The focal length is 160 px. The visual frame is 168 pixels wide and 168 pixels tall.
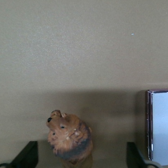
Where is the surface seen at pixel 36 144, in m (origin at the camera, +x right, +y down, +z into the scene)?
(-0.044, 0.056, 0.150)

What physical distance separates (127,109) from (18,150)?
0.450ft

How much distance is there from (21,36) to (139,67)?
0.137 m

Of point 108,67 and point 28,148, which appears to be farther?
point 108,67

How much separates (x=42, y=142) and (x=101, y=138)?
0.229ft

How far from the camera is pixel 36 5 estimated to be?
17.6 centimetres

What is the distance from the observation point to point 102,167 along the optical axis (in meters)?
0.191

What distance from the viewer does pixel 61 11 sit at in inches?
6.97

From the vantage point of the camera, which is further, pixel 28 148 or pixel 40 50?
pixel 40 50

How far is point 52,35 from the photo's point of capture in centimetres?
17.9

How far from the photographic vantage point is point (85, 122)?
0.187 m

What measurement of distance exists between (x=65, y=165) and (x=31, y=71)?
0.342ft

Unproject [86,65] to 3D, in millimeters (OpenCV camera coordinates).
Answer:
(3, -21, 182)

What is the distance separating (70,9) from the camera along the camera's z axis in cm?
17.7

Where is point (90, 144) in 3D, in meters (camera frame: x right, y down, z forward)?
(0.005, 0.050, 0.131)

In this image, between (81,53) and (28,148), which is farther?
(81,53)

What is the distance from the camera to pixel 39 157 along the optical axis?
0.189 metres

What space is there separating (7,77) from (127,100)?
138 millimetres

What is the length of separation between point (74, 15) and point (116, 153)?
16.7 cm

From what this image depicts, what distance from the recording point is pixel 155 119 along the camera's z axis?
173 millimetres

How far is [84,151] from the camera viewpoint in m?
0.126
